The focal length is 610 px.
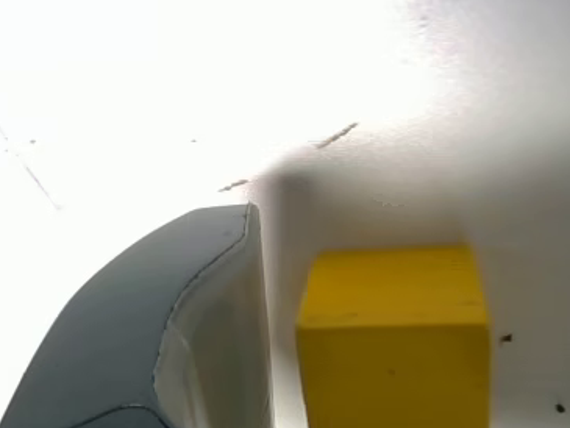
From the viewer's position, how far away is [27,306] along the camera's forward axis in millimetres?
190

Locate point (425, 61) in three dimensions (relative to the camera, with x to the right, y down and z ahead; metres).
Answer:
(0.032, -0.035, 0.145)

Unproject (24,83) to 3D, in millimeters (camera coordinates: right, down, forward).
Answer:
(-70, -35, 163)

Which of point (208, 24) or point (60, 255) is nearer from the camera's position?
point (208, 24)

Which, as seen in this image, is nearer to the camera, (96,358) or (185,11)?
(96,358)

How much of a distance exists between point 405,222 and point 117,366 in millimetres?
98

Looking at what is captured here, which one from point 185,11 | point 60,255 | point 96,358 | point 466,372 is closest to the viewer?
point 96,358

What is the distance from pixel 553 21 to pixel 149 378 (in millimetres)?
115

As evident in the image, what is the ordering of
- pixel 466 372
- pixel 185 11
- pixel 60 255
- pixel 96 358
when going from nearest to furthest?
pixel 96 358
pixel 466 372
pixel 185 11
pixel 60 255

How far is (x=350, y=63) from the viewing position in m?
0.15

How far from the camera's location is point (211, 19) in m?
0.15

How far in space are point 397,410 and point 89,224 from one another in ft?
0.33

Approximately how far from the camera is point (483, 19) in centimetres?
14.0

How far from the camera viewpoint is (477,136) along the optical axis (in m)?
0.15

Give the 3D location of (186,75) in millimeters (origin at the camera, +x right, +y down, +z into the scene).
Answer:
(-25, -34, 155)

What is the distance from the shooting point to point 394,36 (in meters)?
0.14

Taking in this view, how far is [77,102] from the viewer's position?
162 millimetres

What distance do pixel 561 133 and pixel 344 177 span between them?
2.01 inches

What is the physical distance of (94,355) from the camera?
8.1 centimetres

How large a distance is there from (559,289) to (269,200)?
3.08 inches

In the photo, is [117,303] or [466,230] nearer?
[117,303]

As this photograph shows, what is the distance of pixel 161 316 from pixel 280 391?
10.4 cm

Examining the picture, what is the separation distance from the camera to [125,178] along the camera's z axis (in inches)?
6.62
